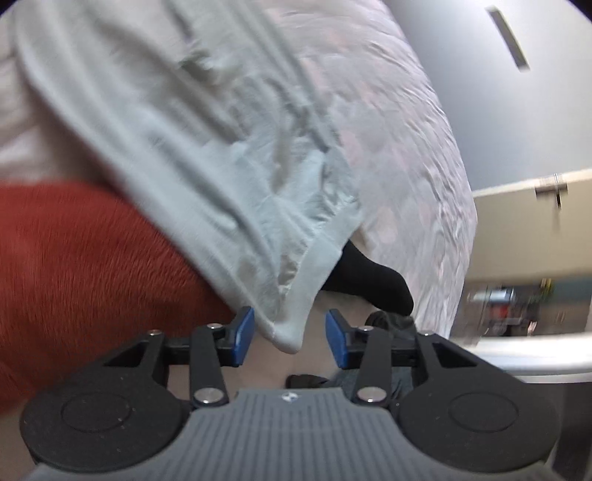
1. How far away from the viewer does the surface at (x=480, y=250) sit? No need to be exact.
69 inches
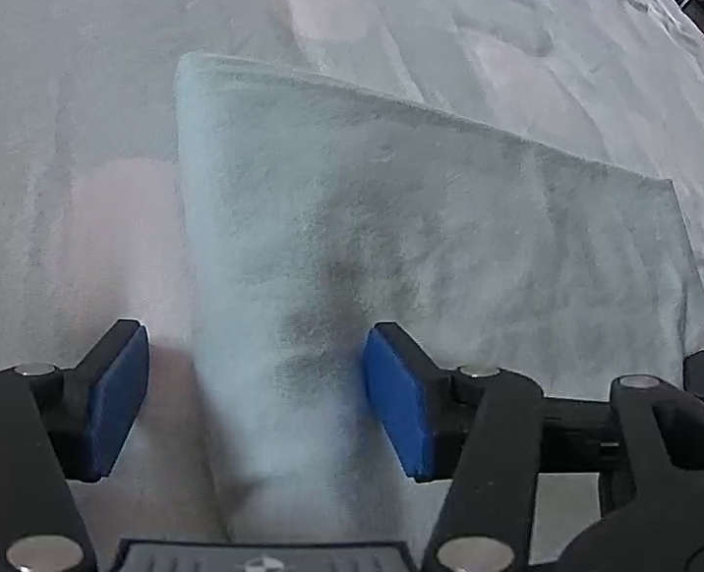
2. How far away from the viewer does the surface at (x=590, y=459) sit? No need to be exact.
4 inches
